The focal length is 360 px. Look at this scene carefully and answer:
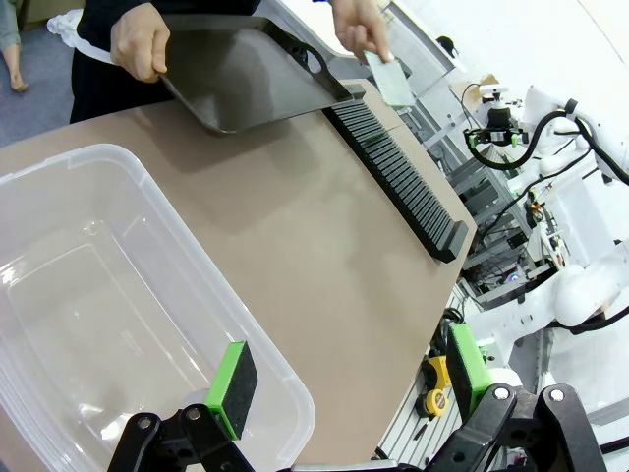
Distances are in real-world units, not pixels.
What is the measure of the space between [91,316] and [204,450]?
0.30m

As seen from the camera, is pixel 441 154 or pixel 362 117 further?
pixel 441 154

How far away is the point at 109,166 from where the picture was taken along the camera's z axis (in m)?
0.30

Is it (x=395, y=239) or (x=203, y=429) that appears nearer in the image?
(x=203, y=429)

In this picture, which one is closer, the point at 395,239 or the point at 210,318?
the point at 210,318

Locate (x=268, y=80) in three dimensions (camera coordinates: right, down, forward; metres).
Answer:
(-0.081, -0.287, 0.589)

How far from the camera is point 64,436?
0.23m

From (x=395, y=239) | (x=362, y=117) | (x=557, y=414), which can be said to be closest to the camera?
(x=557, y=414)

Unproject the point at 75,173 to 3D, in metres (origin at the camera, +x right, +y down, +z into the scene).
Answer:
(-0.225, -0.064, 0.279)

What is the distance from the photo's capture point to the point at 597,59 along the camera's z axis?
7.719ft

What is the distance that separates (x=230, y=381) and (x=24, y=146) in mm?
407

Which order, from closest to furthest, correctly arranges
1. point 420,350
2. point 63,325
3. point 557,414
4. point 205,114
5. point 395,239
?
point 557,414 → point 63,325 → point 205,114 → point 420,350 → point 395,239

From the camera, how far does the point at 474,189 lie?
9.869 ft

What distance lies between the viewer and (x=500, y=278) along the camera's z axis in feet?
10.17

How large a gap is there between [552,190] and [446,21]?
195.7 centimetres

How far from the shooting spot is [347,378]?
48.5 cm

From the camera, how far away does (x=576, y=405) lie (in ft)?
0.25

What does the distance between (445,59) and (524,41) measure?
0.88 metres

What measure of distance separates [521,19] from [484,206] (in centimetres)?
195.6

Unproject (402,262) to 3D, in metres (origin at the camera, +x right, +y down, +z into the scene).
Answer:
(0.183, 0.043, 0.724)

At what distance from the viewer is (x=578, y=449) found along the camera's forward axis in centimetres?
6.0

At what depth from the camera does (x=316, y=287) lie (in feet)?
1.74

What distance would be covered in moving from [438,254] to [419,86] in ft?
9.67
